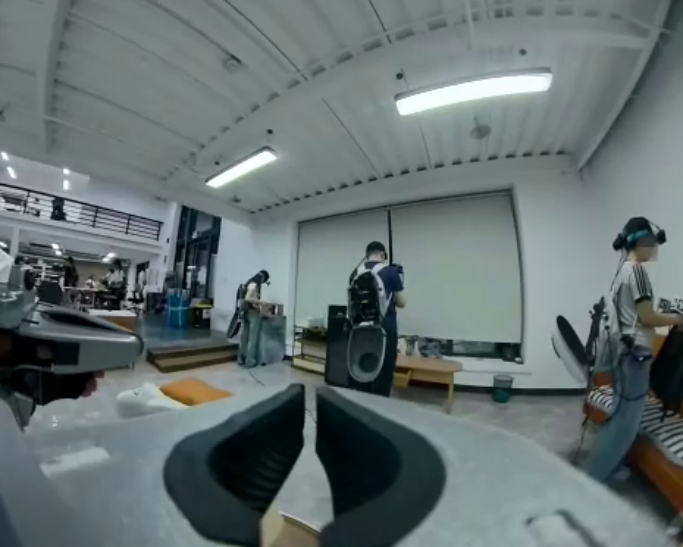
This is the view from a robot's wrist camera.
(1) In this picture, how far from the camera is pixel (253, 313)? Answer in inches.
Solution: 133.4 inches
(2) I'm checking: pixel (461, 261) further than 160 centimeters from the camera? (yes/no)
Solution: yes
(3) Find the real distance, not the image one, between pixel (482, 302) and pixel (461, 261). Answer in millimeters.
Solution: 628 millimeters
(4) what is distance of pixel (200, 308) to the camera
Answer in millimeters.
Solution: 4807 millimeters
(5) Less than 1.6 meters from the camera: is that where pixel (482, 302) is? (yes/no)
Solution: no
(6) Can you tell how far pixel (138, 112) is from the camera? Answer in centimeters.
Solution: 143.3 centimeters
